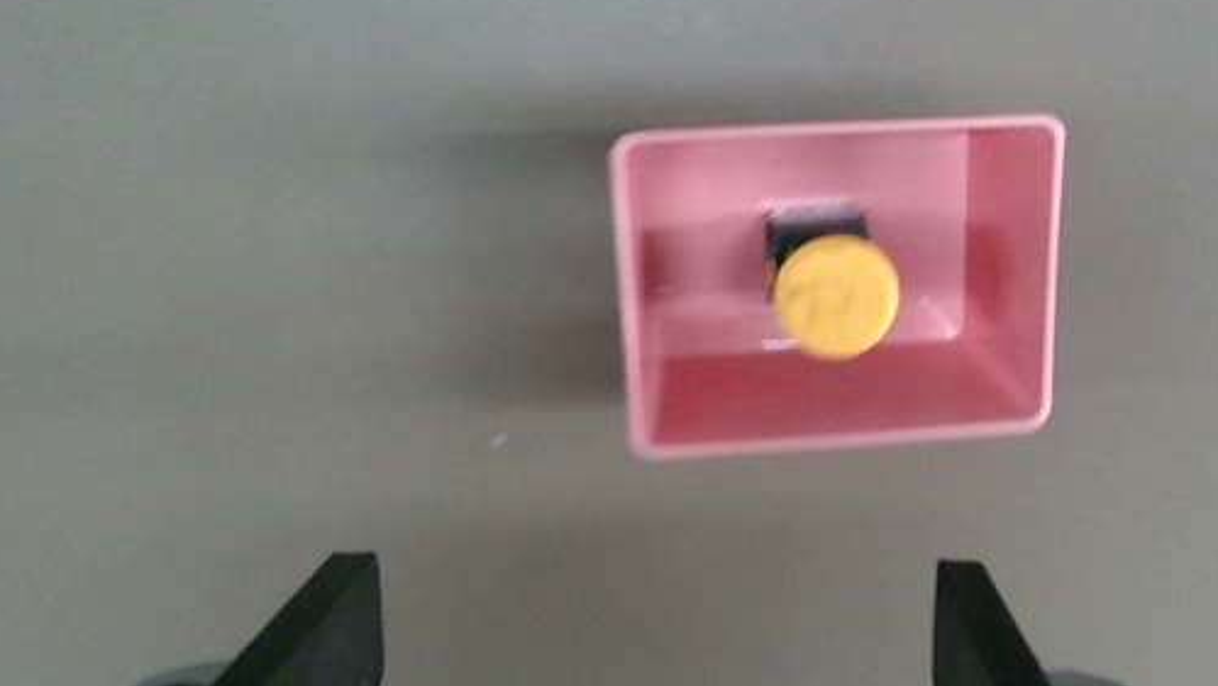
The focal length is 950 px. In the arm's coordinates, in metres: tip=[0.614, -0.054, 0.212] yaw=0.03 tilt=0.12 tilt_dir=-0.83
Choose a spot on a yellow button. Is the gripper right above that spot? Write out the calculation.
Yellow button: pixel (838, 286)
Going straight down, the gripper lands at: (652, 283)
Offset right in the picture ~ 0.058 m
Offset up in the picture ~ 0.017 m
Picture right, in the arm's axes = (cos(yaw), sin(yaw)) = (cos(0.03), sin(0.03)) = (1.000, 0.030)
Picture up, in the arm's axes = (-sin(yaw), cos(yaw)) = (-0.030, 1.000)
Move = offset right * picture right + offset up * picture up = 0.058 * (1.000, 0.030) + 0.017 * (-0.030, 1.000) = (0.057, 0.019) m
New position = tip + move = (0.614, -0.054) + (0.057, 0.019) = (0.671, -0.035) m
Length of the move = sqrt(0.057**2 + 0.019**2) = 0.060 m
Lined up (within 0.02 m)? 0.060 >= 0.02, so no
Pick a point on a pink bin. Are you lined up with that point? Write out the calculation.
Pink bin: pixel (958, 194)
Going straight down, the gripper lands at: (652, 283)
Offset right in the picture ~ 0.120 m
Offset up in the picture ~ 0.033 m
Picture right, in the arm's axes = (cos(yaw), sin(yaw)) = (cos(0.03), sin(0.03)) = (1.000, 0.030)
Picture up, in the arm's axes = (-sin(yaw), cos(yaw)) = (-0.030, 1.000)
Move = offset right * picture right + offset up * picture up = 0.120 * (1.000, 0.030) + 0.033 * (-0.030, 1.000) = (0.119, 0.037) m
New position = tip + move = (0.614, -0.054) + (0.119, 0.037) = (0.733, -0.017) m
Length of the move = sqrt(0.119**2 + 0.037**2) = 0.125 m
Lined up (within 0.02 m)? 0.125 >= 0.02, so no
